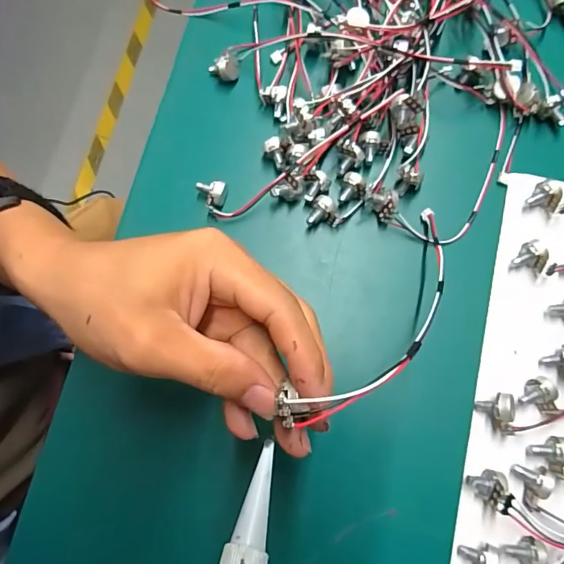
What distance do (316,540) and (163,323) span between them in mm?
171

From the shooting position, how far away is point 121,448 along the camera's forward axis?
10.62 inches

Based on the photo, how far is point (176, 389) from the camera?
0.928 feet

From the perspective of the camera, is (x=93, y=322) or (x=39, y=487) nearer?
(x=93, y=322)

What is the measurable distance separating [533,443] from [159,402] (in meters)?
0.228

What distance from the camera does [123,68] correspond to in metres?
1.141

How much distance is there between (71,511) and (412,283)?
0.244 meters

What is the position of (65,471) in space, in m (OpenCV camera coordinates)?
(-0.128, 0.113, 0.265)

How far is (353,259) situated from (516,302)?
10.8 centimetres

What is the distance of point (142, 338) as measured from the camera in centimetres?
16.9

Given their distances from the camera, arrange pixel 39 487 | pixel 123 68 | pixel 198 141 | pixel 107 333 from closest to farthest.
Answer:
1. pixel 107 333
2. pixel 39 487
3. pixel 198 141
4. pixel 123 68

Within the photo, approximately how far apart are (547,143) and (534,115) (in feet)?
0.071

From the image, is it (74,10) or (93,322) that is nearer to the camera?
(93,322)

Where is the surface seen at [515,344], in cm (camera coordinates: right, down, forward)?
(14.8, 4.0, 28.3)

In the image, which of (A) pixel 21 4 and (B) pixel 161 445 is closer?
(B) pixel 161 445

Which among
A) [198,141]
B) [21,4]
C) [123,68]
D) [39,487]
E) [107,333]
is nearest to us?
[107,333]

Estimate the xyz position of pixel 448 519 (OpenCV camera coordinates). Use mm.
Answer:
(97, 139, 261)

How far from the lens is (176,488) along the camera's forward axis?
0.253 metres

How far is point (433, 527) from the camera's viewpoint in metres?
0.260

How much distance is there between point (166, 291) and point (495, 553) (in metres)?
0.229

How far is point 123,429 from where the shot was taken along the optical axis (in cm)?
27.6

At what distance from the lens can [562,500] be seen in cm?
25.9

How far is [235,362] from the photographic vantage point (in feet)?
0.583
